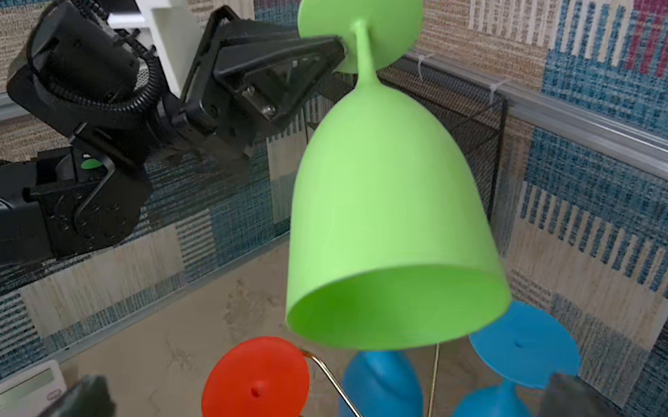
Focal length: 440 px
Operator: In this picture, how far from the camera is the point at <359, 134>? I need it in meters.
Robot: Depth: 0.169 m.
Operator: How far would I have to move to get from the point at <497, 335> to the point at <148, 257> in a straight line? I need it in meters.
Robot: Looks like 0.687 m.
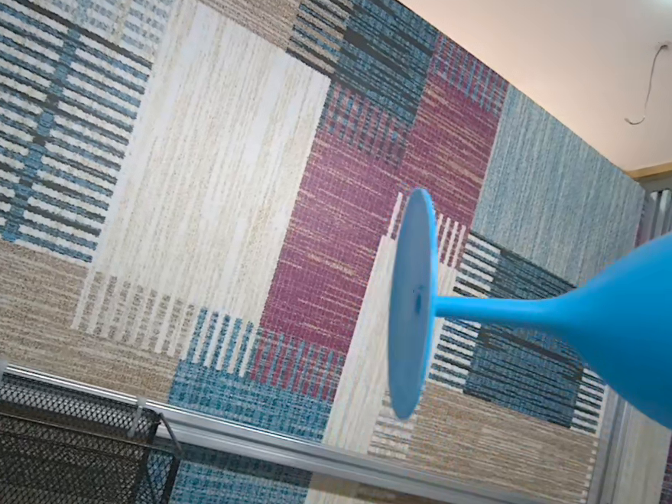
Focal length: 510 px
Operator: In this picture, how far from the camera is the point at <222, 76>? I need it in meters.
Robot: Depth: 0.602 m.
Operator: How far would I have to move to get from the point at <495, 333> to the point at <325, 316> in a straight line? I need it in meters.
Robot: Looks like 0.300 m.
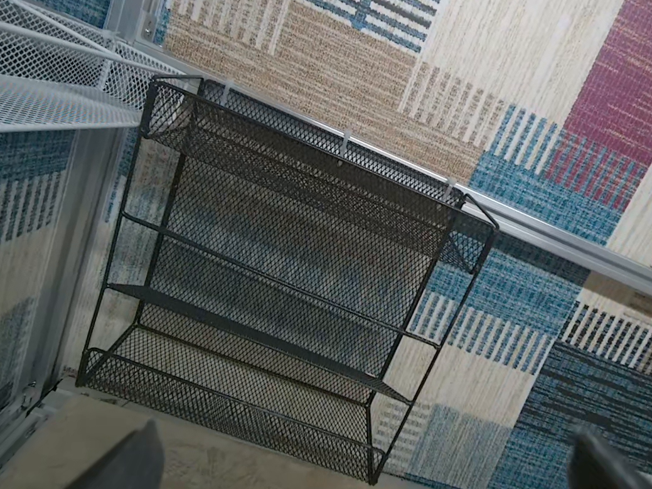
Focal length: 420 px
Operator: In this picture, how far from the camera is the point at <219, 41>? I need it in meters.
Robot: Depth: 0.484 m.
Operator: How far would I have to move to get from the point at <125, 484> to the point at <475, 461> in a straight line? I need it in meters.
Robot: Looks like 0.668 m.
